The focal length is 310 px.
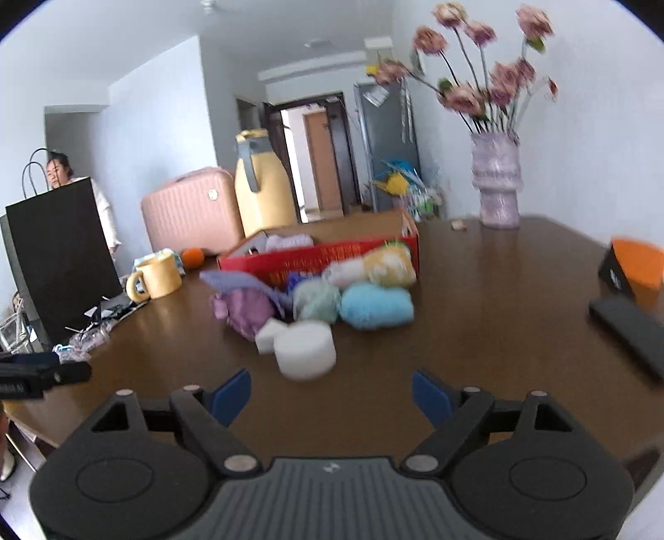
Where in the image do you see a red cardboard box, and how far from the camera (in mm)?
(332, 254), 473 mm

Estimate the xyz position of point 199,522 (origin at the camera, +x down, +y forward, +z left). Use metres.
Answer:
(0.040, 0.040, 0.023)

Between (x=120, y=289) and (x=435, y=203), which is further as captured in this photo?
(x=435, y=203)

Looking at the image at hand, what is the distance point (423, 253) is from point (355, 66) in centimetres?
475.7

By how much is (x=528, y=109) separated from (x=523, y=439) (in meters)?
1.018

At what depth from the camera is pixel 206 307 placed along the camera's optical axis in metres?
0.507

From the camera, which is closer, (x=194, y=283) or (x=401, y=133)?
(x=194, y=283)

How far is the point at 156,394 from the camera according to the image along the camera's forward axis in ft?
0.974

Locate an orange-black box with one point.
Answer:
(633, 266)

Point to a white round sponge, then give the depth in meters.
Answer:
(305, 349), 0.288 meters

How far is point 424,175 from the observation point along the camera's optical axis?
283.7 cm

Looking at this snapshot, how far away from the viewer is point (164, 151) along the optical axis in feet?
8.679

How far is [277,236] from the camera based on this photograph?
2.194 feet

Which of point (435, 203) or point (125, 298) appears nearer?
point (125, 298)

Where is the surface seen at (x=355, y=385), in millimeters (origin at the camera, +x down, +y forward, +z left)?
(80, 273, -20)

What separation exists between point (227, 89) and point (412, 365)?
3794mm

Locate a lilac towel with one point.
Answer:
[289,241]

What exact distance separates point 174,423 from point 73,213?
0.730 m

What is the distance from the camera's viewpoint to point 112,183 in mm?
2826

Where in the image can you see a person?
[62, 175]

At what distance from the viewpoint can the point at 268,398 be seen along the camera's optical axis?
0.272 meters

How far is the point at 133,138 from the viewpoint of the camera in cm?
259.1

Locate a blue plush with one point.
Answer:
(376, 305)
